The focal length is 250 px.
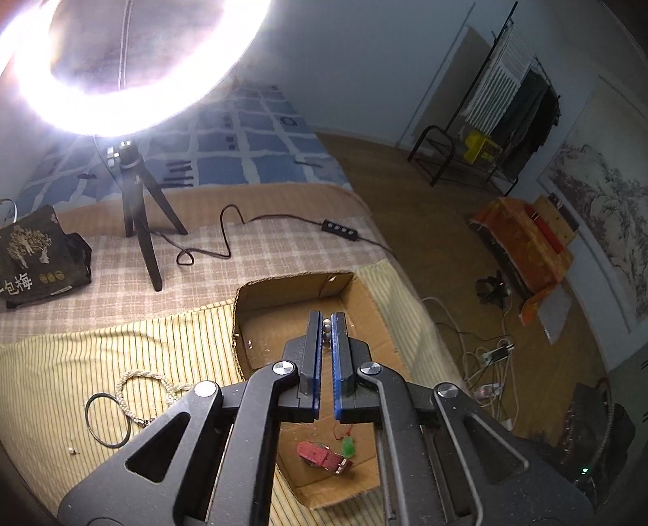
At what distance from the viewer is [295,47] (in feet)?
3.483

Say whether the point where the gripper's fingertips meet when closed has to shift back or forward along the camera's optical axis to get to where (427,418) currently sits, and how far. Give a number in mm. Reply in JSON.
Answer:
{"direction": "back", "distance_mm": 72}

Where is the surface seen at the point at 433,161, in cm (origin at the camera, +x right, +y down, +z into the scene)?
(98.7, -86.2, 201.6)

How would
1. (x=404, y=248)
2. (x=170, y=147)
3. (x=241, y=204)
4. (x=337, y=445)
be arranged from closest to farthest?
1. (x=337, y=445)
2. (x=241, y=204)
3. (x=170, y=147)
4. (x=404, y=248)

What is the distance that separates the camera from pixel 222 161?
0.548 meters

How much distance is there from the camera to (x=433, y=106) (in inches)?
66.42

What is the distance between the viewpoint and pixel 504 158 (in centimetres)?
179.2

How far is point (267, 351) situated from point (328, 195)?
14.91 inches

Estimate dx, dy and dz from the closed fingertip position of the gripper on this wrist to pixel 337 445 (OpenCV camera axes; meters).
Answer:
(0.016, 0.193, 0.105)

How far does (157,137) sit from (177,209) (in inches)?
14.28

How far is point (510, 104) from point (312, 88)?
1594 millimetres

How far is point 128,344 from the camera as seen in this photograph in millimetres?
228

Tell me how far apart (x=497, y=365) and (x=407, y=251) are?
2.166ft

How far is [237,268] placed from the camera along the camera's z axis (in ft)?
1.192

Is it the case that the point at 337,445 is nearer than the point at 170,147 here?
Yes

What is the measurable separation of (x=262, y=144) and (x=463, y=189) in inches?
74.65

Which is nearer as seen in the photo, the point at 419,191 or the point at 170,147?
the point at 170,147

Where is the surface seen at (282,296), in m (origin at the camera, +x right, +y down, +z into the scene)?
(-0.055, 0.053, 0.323)

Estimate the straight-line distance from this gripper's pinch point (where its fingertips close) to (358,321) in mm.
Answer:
223

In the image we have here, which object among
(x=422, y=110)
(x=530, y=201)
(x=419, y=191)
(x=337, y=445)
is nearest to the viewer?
(x=337, y=445)

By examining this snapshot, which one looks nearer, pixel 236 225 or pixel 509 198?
pixel 236 225

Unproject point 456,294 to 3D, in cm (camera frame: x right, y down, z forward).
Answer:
(59.1, 17.5, 100.5)

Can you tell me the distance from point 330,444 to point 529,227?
1.639 metres

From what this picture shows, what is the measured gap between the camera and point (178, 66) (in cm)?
14.4

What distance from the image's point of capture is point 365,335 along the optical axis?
0.328m

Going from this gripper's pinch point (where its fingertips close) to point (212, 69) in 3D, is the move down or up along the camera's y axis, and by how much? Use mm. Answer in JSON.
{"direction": "up", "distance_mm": 206}

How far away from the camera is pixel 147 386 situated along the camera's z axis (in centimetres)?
21.1
